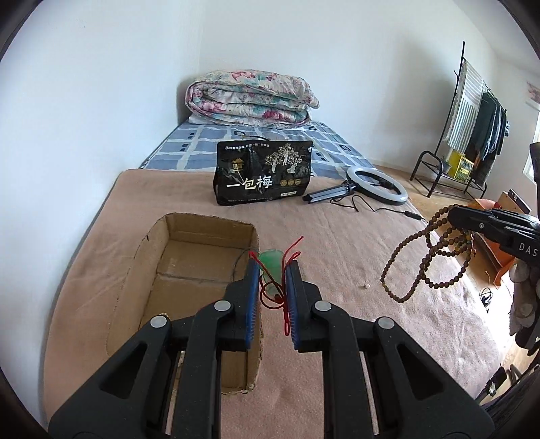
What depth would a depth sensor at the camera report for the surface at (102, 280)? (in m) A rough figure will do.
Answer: 0.25 m
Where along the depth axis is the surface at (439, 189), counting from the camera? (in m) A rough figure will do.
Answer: 1.76 m
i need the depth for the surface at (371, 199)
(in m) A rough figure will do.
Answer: 0.61 m
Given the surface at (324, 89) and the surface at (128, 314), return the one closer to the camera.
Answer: The surface at (128, 314)
